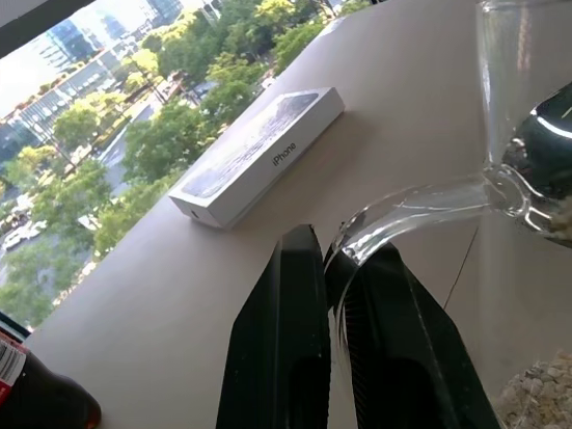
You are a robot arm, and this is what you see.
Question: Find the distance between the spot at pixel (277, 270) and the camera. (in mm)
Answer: Roughly 75 millimetres from the viewpoint.

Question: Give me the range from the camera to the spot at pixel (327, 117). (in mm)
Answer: It's about 375 millimetres away.

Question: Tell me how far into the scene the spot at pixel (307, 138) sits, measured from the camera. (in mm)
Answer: Around 369 millimetres.

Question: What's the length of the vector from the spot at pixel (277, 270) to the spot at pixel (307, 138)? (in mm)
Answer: It's about 306 millimetres.

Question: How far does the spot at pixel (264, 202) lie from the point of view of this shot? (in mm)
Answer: Its depth is about 339 millimetres.

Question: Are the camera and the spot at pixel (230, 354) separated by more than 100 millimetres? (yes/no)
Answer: No.

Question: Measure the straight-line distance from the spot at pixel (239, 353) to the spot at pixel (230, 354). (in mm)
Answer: Close to 2 millimetres.

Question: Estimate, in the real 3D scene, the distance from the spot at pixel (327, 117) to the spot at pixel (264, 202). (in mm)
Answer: About 103 millimetres.

